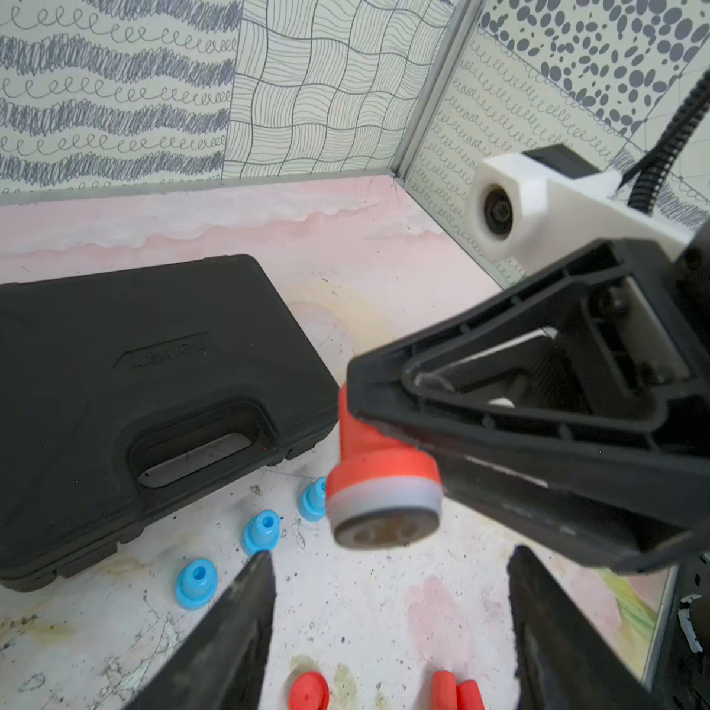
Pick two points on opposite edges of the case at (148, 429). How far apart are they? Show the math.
Actual size ≈ 18.5 cm
Edges: (110, 272), (169, 514)
Apparent size = √((169 - 110)² + (514 - 272)²) = 249 px
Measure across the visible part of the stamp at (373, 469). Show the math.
Actual size ≈ 2.3 cm
Edges: (337, 464), (441, 479)
Apparent size = √((441 - 337)² + (479 - 464)²) = 105 px
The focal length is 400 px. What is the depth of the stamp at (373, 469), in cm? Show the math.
Distance from the camera = focal length · actual size / apparent size = 400 · 2.3 / 105 = 8.8 cm
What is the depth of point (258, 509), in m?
0.322
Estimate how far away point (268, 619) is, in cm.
9.0
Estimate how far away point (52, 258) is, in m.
0.381
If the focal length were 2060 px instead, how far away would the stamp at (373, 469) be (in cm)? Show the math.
Distance from the camera = focal length · actual size / apparent size = 2060 · 2.3 / 105 = 45.1 cm
